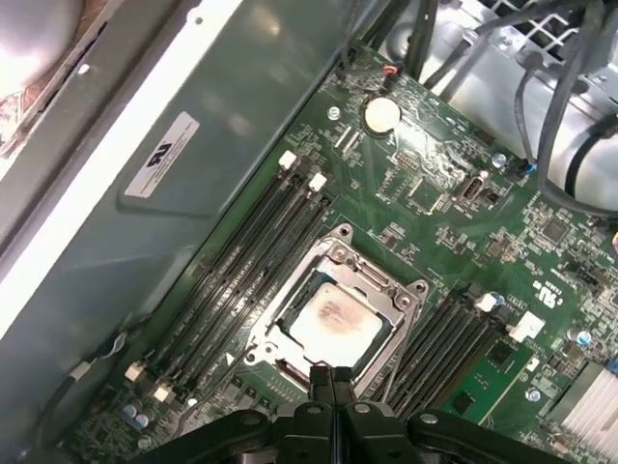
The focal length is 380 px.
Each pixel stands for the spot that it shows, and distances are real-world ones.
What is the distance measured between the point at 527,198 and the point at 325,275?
127 mm

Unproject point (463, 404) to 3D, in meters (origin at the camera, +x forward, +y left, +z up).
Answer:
(0.207, -0.086, -0.092)

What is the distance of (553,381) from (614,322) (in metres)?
0.050

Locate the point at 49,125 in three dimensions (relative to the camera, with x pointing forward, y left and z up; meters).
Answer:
(0.077, 0.052, 0.023)

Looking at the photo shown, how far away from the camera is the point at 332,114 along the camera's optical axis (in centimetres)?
22.4

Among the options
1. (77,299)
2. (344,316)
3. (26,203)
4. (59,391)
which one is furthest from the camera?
(344,316)

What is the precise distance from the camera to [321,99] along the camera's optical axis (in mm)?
225

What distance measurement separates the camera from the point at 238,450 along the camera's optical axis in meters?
0.097

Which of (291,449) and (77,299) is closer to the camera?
(291,449)

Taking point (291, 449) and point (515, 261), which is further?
point (515, 261)

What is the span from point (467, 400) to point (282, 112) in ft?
0.607

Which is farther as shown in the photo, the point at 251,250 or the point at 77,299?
the point at 251,250

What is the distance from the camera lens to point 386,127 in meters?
0.219

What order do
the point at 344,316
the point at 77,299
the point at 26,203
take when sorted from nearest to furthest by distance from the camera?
the point at 26,203 → the point at 77,299 → the point at 344,316

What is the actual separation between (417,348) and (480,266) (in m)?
0.061

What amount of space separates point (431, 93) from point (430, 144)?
0.098 feet

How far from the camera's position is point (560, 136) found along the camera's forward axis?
23.5 cm

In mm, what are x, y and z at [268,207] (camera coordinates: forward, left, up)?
(225, 22, 17)

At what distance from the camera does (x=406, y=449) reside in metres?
0.090

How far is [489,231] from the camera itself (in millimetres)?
225

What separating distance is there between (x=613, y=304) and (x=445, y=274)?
4.00 inches

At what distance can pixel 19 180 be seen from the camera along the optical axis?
3.07 inches

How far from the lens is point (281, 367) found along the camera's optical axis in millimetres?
224
